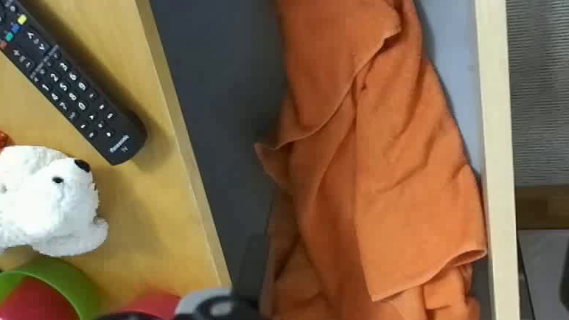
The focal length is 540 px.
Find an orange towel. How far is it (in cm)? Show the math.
Location: (377, 219)
Endpoints: (259, 158), (463, 149)
Size in pixels = sqrt((463 - 259)**2 + (158 - 149)**2) = 204 px
True size ~ 26.1 cm
Depth = focal length * true size / size in pixels = 540 * 26.1 / 204 = 69.1 cm
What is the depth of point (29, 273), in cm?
55.9
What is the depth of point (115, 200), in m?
0.542
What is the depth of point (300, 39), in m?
0.630
